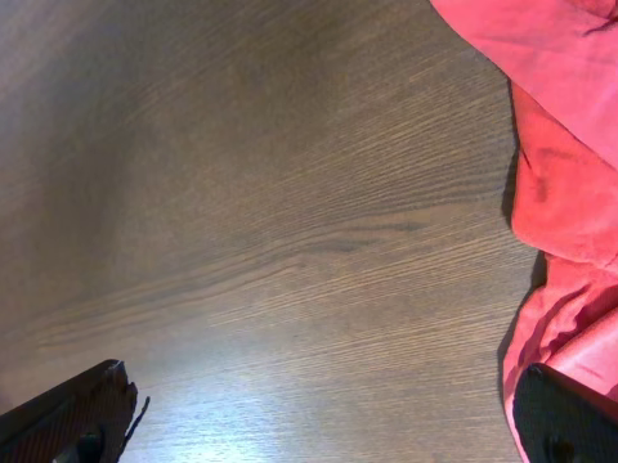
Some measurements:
The picture puts point (250, 369) at a depth of 14.9 inches.
As the crow flies, point (3, 363) to point (250, 369) is 15.2 inches.
The camera's distance to point (16, 212) is greater than its distance to point (507, 288) by 8.3 inches.
The distance between the lens and point (587, 140) is 9.2 inches.
The distance separating point (61, 287) and point (144, 238) is roughly 5.8 inches.
